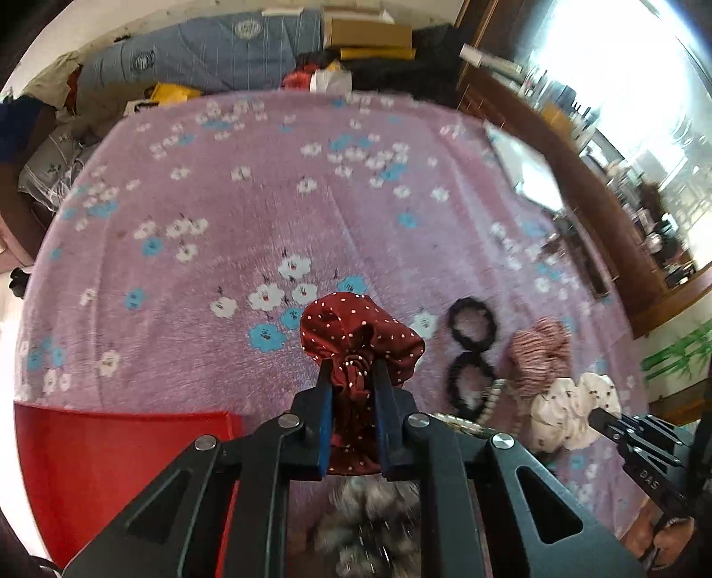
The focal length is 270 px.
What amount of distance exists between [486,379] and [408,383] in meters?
0.077

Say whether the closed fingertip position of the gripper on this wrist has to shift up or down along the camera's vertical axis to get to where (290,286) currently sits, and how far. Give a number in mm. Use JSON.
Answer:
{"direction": "up", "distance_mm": 44}

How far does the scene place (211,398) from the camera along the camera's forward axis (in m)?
0.164

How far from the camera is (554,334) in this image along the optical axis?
0.218 meters

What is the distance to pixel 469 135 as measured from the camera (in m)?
0.429

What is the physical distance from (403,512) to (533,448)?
0.145 meters

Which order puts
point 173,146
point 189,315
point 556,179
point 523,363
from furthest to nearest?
point 556,179 → point 173,146 → point 523,363 → point 189,315

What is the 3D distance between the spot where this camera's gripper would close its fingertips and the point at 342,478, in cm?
9.0

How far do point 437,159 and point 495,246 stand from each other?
0.161 meters

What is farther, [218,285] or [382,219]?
[382,219]

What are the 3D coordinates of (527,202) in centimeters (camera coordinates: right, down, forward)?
(28.9, -15.8, 37.0)

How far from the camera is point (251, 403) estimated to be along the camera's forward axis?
170 millimetres

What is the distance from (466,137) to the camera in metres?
0.418

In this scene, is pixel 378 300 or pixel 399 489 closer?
pixel 399 489

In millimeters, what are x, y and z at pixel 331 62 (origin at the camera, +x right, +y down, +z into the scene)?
(-89, -910, 772)

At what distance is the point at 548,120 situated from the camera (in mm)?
491

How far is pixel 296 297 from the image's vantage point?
0.702ft

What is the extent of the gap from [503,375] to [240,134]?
0.418 metres

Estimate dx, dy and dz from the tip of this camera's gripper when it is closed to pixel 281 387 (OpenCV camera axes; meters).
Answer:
(-0.051, 0.028, 0.050)

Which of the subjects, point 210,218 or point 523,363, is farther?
point 210,218

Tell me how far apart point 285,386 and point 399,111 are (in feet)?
1.551

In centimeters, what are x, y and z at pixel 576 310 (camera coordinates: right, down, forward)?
(30.8, 1.9, 28.7)

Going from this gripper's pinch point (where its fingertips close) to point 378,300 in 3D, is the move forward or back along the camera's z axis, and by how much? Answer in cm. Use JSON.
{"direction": "forward", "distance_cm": 9.7}

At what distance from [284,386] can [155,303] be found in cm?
12.8

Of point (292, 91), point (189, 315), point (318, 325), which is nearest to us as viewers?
point (318, 325)

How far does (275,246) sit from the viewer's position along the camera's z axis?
231 mm

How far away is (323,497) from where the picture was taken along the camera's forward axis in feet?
0.490
